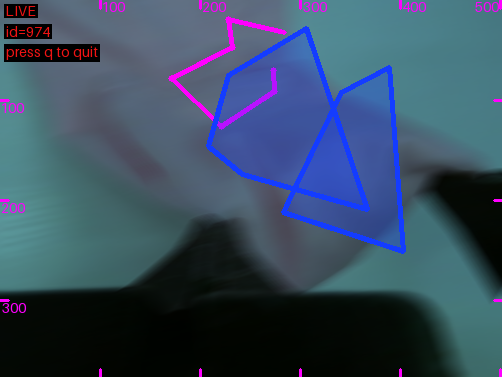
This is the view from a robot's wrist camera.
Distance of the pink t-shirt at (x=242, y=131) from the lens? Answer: 0.252 meters.
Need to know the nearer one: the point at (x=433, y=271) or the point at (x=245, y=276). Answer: The point at (x=245, y=276).
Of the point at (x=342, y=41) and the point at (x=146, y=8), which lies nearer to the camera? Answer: The point at (x=146, y=8).
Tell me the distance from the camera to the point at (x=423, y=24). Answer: 0.444 meters.
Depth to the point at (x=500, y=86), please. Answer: 0.491 meters.
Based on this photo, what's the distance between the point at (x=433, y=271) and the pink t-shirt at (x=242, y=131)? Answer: 0.265 meters.
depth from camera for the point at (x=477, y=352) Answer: 0.397 meters.
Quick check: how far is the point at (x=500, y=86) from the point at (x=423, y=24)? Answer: 0.141 meters.
